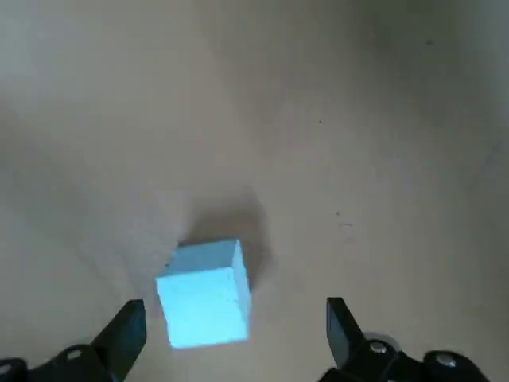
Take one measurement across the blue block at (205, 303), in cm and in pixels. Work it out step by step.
True span ≈ 8.1 cm
Endpoints: (197, 245), (211, 344)
Apparent span = √((211 − 197)² + (344 − 245)²) = 100 px
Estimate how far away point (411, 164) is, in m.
0.263
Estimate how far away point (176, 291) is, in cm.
22.9
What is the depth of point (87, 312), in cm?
29.5
